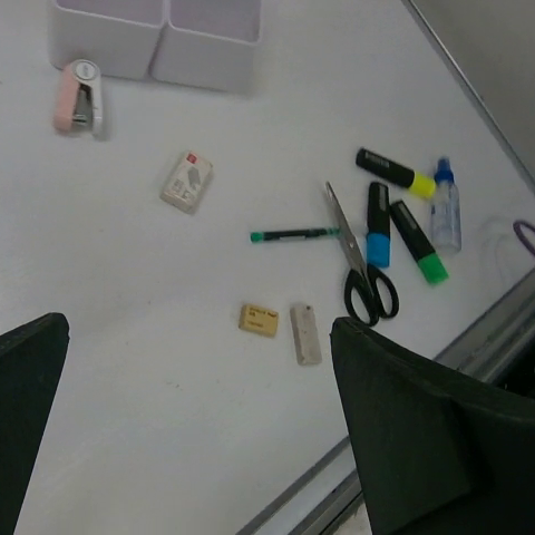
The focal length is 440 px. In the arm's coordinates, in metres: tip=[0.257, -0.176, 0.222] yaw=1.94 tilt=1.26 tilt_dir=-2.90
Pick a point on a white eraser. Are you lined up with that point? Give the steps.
White eraser: pixel (186, 184)
Where the gripper would land if it went straight down: (107, 385)
Offset right in the picture ≈ 0.054 m
Offset up in the picture ≈ 0.178 m
Picture right, in the arm's axes = (cos(yaw), sin(yaw)) = (cos(1.94), sin(1.94)) = (-0.361, 0.933)
Picture up, in the arm's axes = (-sin(yaw), cos(yaw)) = (-0.933, -0.361)
Move = offset right · picture right + offset up · picture up = 0.054 · (-0.361, 0.933) + 0.178 · (-0.933, -0.361) = (-0.186, -0.014) m
New position = tip + move = (0.257, -0.176) + (-0.186, -0.014) = (0.071, -0.190) m
Length of the move = √((-0.186)² + (-0.014)²) = 0.187 m
Lined up (within 0.02 m)? 0.187 ≥ 0.02, so no
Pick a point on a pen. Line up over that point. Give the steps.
Pen: pixel (304, 233)
Where the gripper would land if it went straight down: (107, 385)
Offset right in the picture ≈ 0.181 m
Offset up in the picture ≈ 0.154 m
Picture right, in the arm's axes = (cos(yaw), sin(yaw)) = (cos(1.94), sin(1.94)) = (-0.361, 0.933)
Picture up, in the arm's axes = (-sin(yaw), cos(yaw)) = (-0.933, -0.361)
Move = offset right · picture right + offset up · picture up = 0.181 · (-0.361, 0.933) + 0.154 · (-0.933, -0.361) = (-0.209, 0.113) m
New position = tip + move = (0.257, -0.176) + (-0.209, 0.113) = (0.048, -0.063) m
Length of the move = √((-0.209)² + 0.113²) = 0.238 m
Already lined up (within 0.02 m)? 0.238 ≥ 0.02, so no
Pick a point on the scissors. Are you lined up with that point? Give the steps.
Scissors: pixel (362, 279)
Where the gripper would land if it went straight down: (107, 385)
Offset right in the picture ≈ 0.247 m
Offset up in the picture ≈ 0.114 m
Picture right, in the arm's axes = (cos(yaw), sin(yaw)) = (cos(1.94), sin(1.94)) = (-0.361, 0.933)
Picture up, in the arm's axes = (-sin(yaw), cos(yaw)) = (-0.933, -0.361)
Move = offset right · picture right + offset up · picture up = 0.247 · (-0.361, 0.933) + 0.114 · (-0.933, -0.361) = (-0.196, 0.189) m
New position = tip + move = (0.257, -0.176) + (-0.196, 0.189) = (0.061, 0.013) m
Length of the move = √((-0.196)² + 0.189²) = 0.272 m
Lined up (within 0.02 m)? 0.272 ≥ 0.02, so no
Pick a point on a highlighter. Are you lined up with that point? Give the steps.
Highlighter: pixel (377, 164)
Where the gripper would land if it went straight down: (107, 385)
Offset right in the picture ≈ 0.281 m
Offset up in the picture ≈ 0.255 m
Picture right, in the arm's axes = (cos(yaw), sin(yaw)) = (cos(1.94), sin(1.94)) = (-0.361, 0.933)
Picture up, in the arm's axes = (-sin(yaw), cos(yaw)) = (-0.933, -0.361)
Move = offset right · picture right + offset up · picture up = 0.281 · (-0.361, 0.933) + 0.255 · (-0.933, -0.361) = (-0.339, 0.170) m
New position = tip + move = (0.257, -0.176) + (-0.339, 0.170) = (-0.082, -0.006) m
Length of the move = √((-0.339)² + 0.170²) = 0.379 m
Lined up (within 0.02 m)? 0.379 ≥ 0.02, so no
